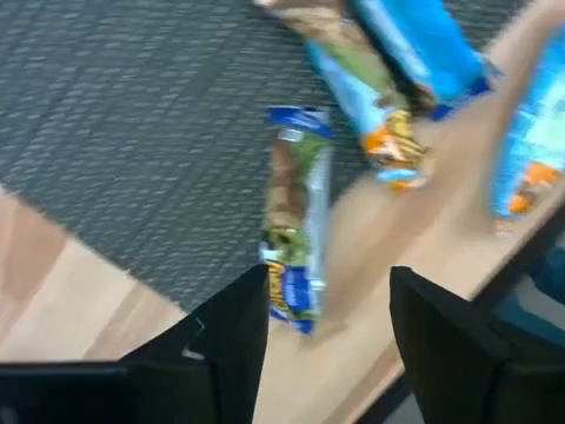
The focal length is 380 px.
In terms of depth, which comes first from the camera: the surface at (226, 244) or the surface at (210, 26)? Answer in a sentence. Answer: Of the surface at (226, 244) and the surface at (210, 26), the lower depth value goes to the surface at (210, 26).
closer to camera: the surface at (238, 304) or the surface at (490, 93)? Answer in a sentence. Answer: Comparing the surface at (238, 304) and the surface at (490, 93), the smaller distance from the camera belongs to the surface at (238, 304).
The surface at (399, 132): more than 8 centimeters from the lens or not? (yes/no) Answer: yes
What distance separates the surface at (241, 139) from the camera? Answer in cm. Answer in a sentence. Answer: From where the picture was taken, the surface at (241, 139) is about 20.7 centimeters away.
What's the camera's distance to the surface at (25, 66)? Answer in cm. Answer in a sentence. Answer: In camera coordinates, the surface at (25, 66) has a depth of 18.8 centimeters.
